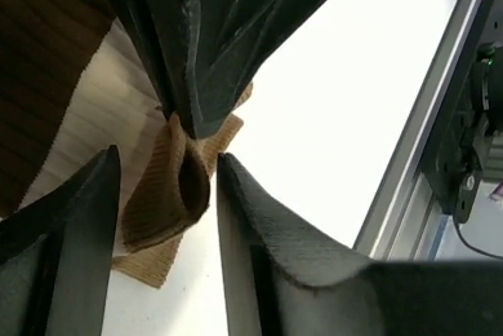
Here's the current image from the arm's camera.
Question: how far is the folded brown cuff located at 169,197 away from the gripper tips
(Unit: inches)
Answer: 0.4 in

